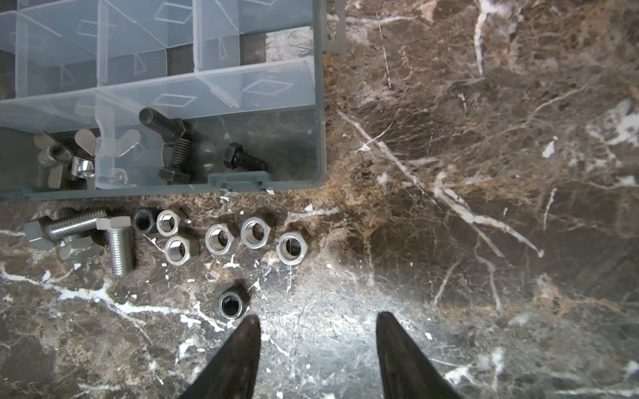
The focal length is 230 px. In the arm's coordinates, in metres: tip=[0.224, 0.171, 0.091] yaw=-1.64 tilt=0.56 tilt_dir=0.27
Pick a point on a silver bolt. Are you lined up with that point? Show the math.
Silver bolt: pixel (116, 226)
Where the gripper would land: (338, 272)
Error right in the picture: about -0.184 m
Error up in the picture: about 0.034 m
Picture right, in the arm's axes = (cos(yaw), sin(yaw)) = (cos(-1.64), sin(-1.64)) = (-0.069, -0.998)
Picture up, in the arm's axes = (-sin(yaw), cos(yaw)) = (0.998, -0.069)
Move = error right * picture right + error up * picture up = -0.184 * (-0.069, -0.998) + 0.034 * (0.998, -0.069) = (0.047, 0.181) m
Target = tip + move = (0.224, 0.171) + (0.047, 0.181) = (0.271, 0.352) m
Distance to move = sqrt(0.047^2 + 0.181^2) = 0.187 m
Lined up (within 0.02 m)? 0.187 >= 0.02, so no
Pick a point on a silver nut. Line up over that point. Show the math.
Silver nut: pixel (180, 247)
Where the gripper would land: (338, 272)
Error right in the picture: about -0.140 m
Error up in the picture: about 0.016 m
Picture right, in the arm's axes = (cos(yaw), sin(yaw)) = (cos(-1.64), sin(-1.64)) = (-0.069, -0.998)
Picture up, in the arm's axes = (-sin(yaw), cos(yaw)) = (0.998, -0.069)
Move = error right * picture right + error up * picture up = -0.140 * (-0.069, -0.998) + 0.016 * (0.998, -0.069) = (0.026, 0.139) m
Target = tip + move = (0.224, 0.171) + (0.026, 0.139) = (0.250, 0.310) m
Distance to move = sqrt(0.026^2 + 0.139^2) = 0.141 m
Lined up already (within 0.02 m)? 0.141 >= 0.02, so no
